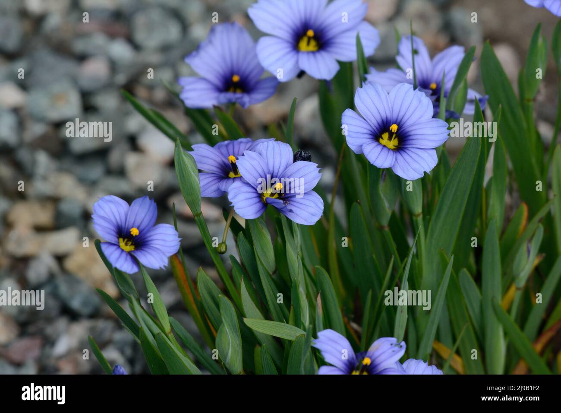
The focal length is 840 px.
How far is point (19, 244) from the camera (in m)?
0.34
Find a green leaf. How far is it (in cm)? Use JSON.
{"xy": [512, 129], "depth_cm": 25.1}
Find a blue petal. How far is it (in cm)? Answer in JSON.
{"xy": [349, 42], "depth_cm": 23.0}
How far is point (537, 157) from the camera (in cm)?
25.7
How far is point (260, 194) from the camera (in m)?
0.19
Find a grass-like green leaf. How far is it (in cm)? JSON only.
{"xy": [274, 328], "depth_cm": 19.6}
